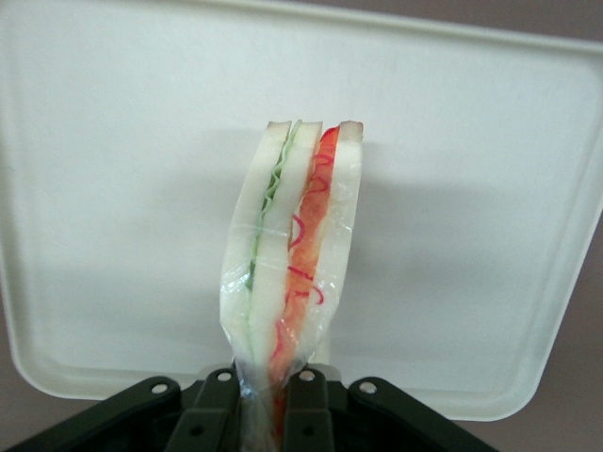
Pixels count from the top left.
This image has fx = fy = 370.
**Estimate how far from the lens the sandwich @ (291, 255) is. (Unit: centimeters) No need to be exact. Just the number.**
13

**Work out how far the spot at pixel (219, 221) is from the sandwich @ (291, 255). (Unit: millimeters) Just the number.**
122

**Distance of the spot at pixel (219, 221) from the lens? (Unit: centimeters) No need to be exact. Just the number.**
24

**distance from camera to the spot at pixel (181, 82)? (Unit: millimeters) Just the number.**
214

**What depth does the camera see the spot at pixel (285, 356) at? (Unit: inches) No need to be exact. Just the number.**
5

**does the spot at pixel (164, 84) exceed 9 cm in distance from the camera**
Yes.

